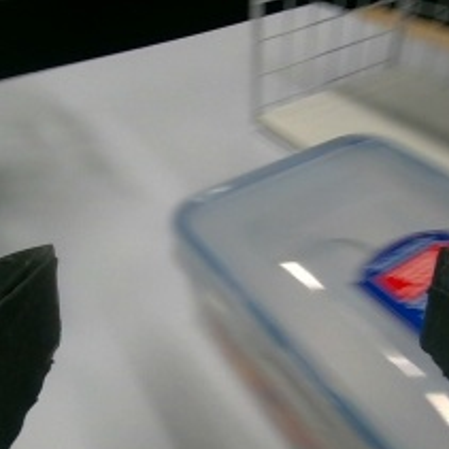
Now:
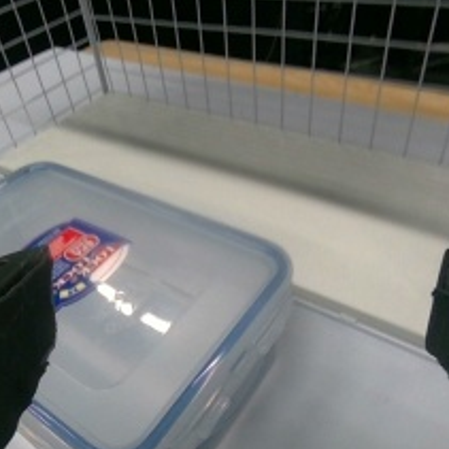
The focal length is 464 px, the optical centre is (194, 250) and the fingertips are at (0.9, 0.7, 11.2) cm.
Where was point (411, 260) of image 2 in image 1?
out of view
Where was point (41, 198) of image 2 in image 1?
[386, 184]
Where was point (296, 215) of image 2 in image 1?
out of view
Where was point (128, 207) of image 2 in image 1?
out of view
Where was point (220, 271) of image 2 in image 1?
out of view
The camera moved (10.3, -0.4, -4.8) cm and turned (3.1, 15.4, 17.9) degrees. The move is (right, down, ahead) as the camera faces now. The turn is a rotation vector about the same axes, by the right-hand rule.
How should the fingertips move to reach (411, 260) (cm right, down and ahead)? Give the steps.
Same point in image 1: out of view, so can't triangulate
Estimated depth ≈ 27.6 cm
Right of the camera = (x - centre x) · depth / focal length = (411 - 194) · 27.6 / 464 = 12.9 cm
Down from the camera = (y - centre y) · depth / focal length = (260 - 250) · 27.6 / 464 = 0.6 cm
Offset = (right, down, depth) - fingertips = (12.9, 0.6, 27.6) - (0.9, 0.7, 11.2) = (12.0, -0.1, 16.4) cm
Is that point where the fingertips would close? no
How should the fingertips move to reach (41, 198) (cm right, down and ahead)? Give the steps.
Same point in image 1: (386, 184)
Lens distortion: small
With the camera's turn undone = (386, 184) rotated by (-3.1, -15.4, -17.9) degrees = (229, 179)
Parallax in x = 229 - 41 = 188 px
Pixels from centre = 229 - 194 = 35 px
Depth = (focal length · move right - pixels from centre · move ahead) / parallax = (464 · 10.3 - 35 · (-4.8)) / 188 = (4779.2 - (-168)) / 188 = 4947.2 / 188 = 26.3 cm
Right of the camera = (x - centre x) · depth / focal length = (41 - 194) · 26.3 / 464 = -8.7 cm
Down from the camera = (y - centre y) · depth / focal length = (198 - 250) · 26.3 / 464 = -2.9 cm
Offset = (right, down, depth) - fingertips = (-8.7, -2.9, 26.3) - (0.9, 0.7, 11.2) = (-9.6, -3.6, 15.1) cm
Is that point where the fingertips would close? no
